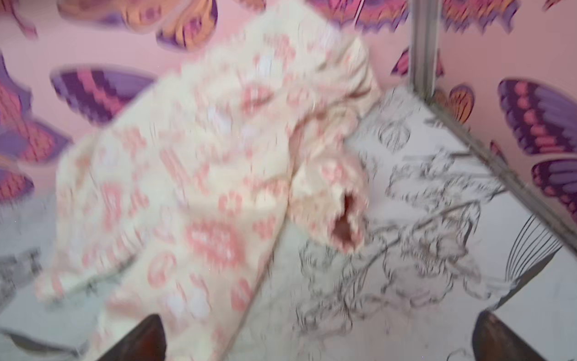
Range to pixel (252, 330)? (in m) 0.299 m
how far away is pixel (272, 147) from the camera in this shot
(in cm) 37.5 cm
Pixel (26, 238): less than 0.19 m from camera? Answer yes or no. no
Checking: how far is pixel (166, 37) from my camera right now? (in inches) 18.1 in
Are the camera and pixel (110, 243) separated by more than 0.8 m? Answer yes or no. no
